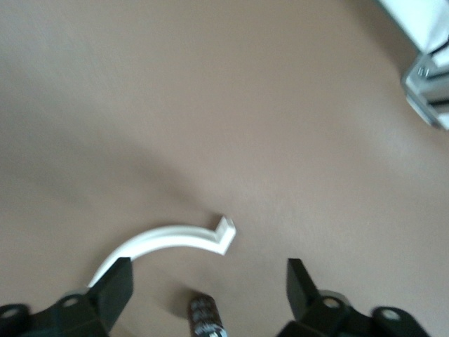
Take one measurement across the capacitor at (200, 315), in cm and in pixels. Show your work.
True size: about 2.9 cm
Edges: (187, 315), (219, 315)
Size in the image = 219 - 187 = 32 px
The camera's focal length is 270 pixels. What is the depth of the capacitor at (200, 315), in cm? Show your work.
Distance = focal length * true size / size in the image = 270 * 2.9 / 32 = 24.5 cm
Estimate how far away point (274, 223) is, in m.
0.268
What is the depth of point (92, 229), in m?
0.231
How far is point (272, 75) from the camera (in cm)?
25.4
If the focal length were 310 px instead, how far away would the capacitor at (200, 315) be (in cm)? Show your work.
Distance = focal length * true size / size in the image = 310 * 2.9 / 32 = 28.1 cm
